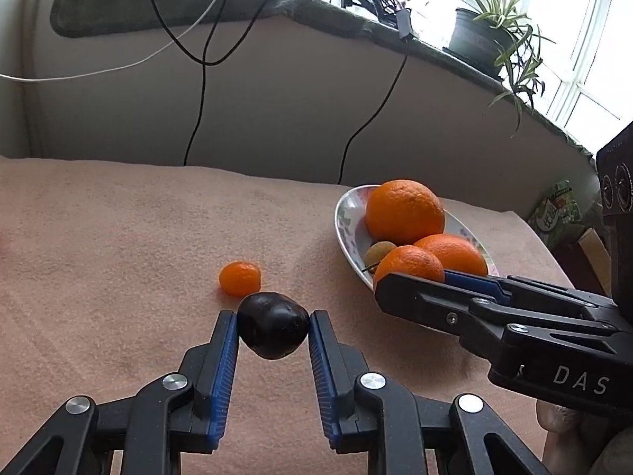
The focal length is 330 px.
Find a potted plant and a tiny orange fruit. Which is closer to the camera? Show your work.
Potted plant: at (487, 45), depth ≈ 44.4 cm
Tiny orange fruit: at (240, 279), depth ≈ 21.3 cm
Depths: 21.3 < 44.4
Answer: tiny orange fruit
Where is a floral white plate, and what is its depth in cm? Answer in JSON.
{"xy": [352, 234], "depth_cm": 27.2}
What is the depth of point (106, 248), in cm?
22.0
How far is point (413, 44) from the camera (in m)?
0.391
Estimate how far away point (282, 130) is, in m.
0.456
